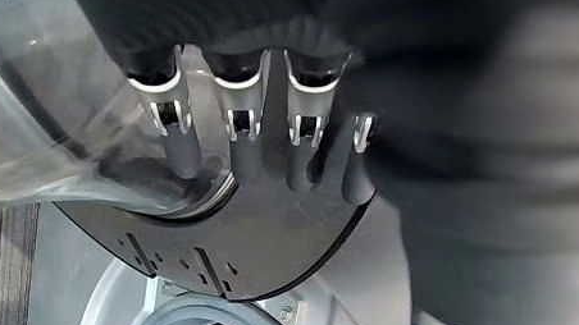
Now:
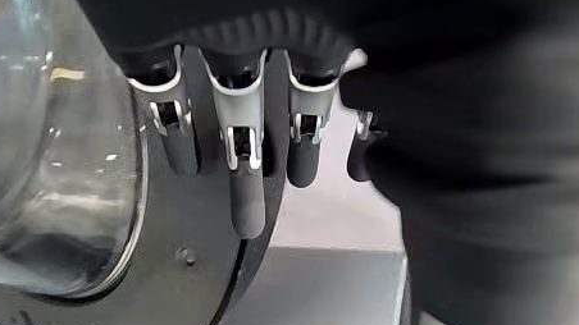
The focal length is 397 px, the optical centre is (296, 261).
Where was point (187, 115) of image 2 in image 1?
on the gripper
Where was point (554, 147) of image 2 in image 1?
on the gripper
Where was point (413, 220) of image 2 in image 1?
on the gripper
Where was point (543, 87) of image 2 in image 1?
on the gripper
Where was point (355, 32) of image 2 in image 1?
on the gripper
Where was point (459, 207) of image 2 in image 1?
on the gripper
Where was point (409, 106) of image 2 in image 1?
on the gripper
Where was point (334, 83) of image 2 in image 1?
on the gripper
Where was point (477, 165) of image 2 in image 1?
on the gripper
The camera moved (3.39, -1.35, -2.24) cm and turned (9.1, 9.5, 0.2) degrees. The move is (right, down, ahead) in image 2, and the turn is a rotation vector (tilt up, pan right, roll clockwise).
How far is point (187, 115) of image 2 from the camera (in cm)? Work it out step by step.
In image 1: it moves with the camera, so can't triangulate
Estimated depth ~ 13.6 cm
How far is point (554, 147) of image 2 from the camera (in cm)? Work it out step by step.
In image 1: it moves with the camera, so can't triangulate
Estimated depth ~ 5.2 cm
